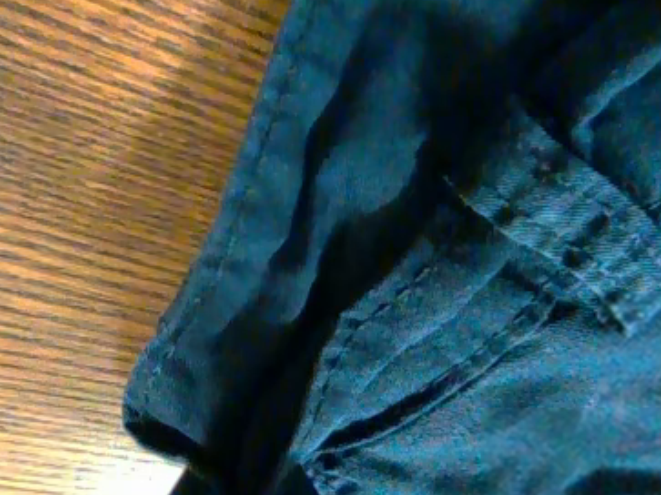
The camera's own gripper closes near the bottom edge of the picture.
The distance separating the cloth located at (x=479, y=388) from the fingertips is 41 millimetres.
